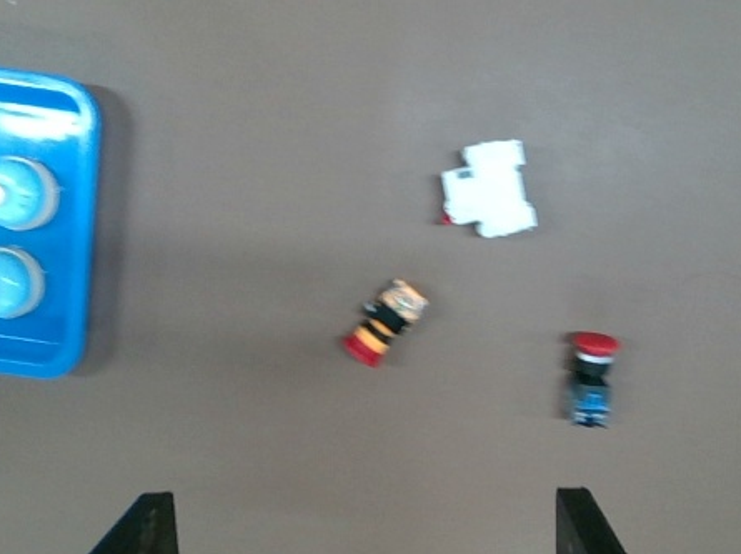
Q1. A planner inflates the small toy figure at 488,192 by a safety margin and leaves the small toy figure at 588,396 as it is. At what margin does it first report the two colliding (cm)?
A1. Approximately 10.6 cm.

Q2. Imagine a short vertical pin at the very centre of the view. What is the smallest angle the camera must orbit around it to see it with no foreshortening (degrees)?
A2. Approximately 81°.

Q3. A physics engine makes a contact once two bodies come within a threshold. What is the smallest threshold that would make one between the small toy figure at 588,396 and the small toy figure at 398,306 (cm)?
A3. Approximately 13.2 cm.

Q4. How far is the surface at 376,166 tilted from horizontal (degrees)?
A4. Approximately 0°.

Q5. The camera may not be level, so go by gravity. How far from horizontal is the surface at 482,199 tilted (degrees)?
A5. Approximately 1°.

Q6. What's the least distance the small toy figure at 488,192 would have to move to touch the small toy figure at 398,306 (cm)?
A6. Approximately 6.3 cm.

